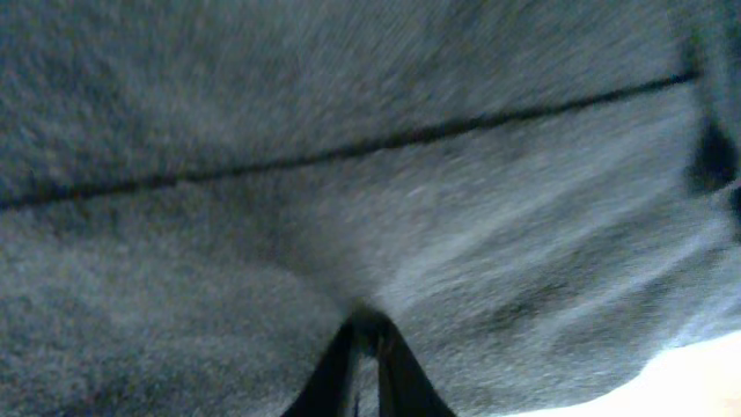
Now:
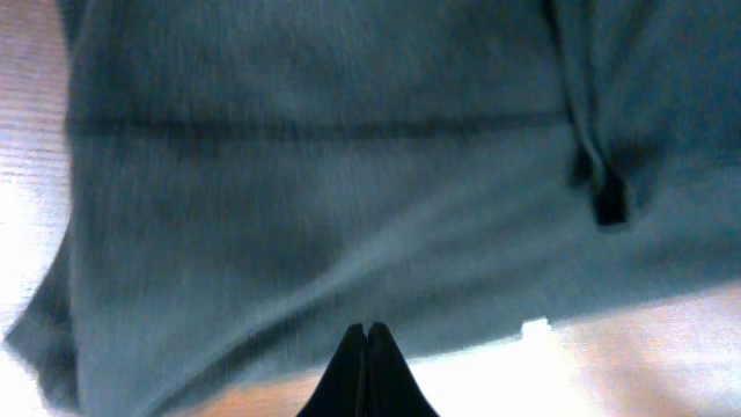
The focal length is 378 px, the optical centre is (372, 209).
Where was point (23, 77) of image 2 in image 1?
out of view
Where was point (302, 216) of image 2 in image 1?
[281, 268]
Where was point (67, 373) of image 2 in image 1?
out of view
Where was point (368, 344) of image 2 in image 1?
on the gripper
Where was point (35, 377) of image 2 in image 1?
out of view
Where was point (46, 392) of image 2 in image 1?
out of view
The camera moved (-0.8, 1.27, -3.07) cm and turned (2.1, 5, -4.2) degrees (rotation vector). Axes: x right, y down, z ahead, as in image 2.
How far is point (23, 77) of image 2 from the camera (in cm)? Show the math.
Same point in image 1: out of view, so can't triangulate
Depth ≈ 7.9 cm
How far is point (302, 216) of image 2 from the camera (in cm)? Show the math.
Same point in image 1: (281, 268)
Lens distortion: small
Without the rotation = (281, 268) rotated by (-2.1, -5, 4.2) degrees = (240, 276)
Shift in x = 240 - 302 = -62 px
Pixels from centre = 240 - 372 = -132 px
Depth = (focal length · move right - pixels from centre · move ahead) / shift = (378 · (-0.8) - (-132) · (-3.07)) / (-62) = (-302.4 - 405.24) / (-62) = -707.64 / (-62) = 11.4 cm
